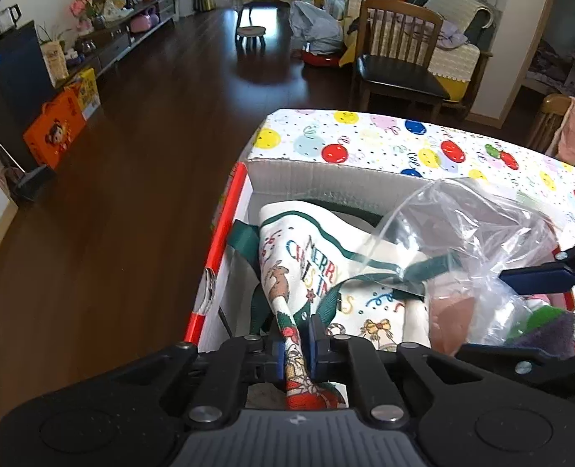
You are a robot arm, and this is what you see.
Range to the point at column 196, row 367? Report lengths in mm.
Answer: about 82 millimeters
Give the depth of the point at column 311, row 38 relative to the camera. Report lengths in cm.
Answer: about 194.7 centimeters
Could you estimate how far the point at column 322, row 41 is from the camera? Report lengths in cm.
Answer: about 193.8 centimeters
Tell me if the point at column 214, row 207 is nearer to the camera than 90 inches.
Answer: yes
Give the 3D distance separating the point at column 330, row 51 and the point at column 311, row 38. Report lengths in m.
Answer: about 0.173 meters
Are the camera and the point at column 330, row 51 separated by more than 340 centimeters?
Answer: no
